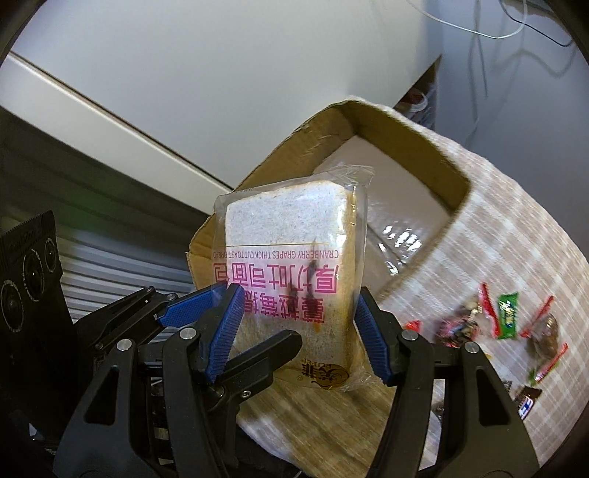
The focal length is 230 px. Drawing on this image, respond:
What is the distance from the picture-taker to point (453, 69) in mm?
381

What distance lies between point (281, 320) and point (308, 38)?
277 millimetres

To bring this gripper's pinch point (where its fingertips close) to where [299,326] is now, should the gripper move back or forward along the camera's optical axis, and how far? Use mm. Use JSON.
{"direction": "back", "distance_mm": 25}

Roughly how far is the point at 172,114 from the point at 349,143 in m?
0.192

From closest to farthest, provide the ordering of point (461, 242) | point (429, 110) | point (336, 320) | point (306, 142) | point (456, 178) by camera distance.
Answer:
point (336, 320) < point (456, 178) < point (461, 242) < point (306, 142) < point (429, 110)

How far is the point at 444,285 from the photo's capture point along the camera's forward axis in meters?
0.170

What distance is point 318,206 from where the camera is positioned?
10.1 centimetres

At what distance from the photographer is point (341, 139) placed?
24.2cm

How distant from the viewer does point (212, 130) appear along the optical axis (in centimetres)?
20.4

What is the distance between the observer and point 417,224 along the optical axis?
0.630 feet

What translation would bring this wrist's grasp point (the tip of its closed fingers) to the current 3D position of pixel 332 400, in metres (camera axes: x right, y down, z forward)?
(0.035, 0.129, 0.050)

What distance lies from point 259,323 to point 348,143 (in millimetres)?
216

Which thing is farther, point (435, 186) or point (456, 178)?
point (435, 186)

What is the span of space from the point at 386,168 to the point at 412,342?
0.195 m

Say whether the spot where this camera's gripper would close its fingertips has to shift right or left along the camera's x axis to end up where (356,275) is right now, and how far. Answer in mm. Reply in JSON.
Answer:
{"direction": "right", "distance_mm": 27}

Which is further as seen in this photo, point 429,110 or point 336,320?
point 429,110

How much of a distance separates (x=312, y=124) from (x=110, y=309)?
243 mm

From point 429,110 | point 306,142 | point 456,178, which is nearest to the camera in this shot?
point 456,178

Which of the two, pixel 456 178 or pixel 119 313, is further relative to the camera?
pixel 456 178

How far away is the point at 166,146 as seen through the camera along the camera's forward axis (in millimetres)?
182

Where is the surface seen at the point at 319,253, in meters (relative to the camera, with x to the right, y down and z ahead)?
(0.011, 0.009, 0.100)

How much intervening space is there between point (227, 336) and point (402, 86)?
48.3 cm

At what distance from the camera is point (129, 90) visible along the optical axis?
0.122 metres

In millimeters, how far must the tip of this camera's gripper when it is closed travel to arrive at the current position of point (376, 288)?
100

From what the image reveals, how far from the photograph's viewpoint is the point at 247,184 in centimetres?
22.8

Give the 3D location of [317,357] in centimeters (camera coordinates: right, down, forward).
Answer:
(1.1, 6.2, 10.1)

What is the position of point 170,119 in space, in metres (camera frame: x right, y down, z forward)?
(-0.115, -0.106, 0.167)
